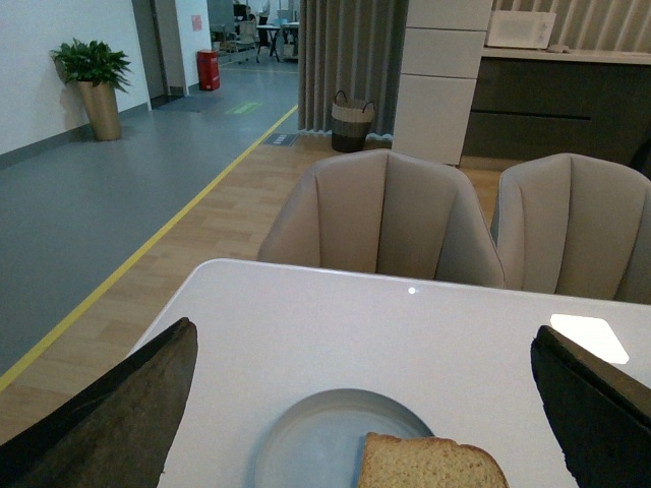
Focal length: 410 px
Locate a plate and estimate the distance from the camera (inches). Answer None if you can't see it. (310, 437), 18.3 in
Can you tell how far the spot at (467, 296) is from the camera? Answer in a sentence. The image puts the spot at (467, 296) at a depth of 28.7 in.
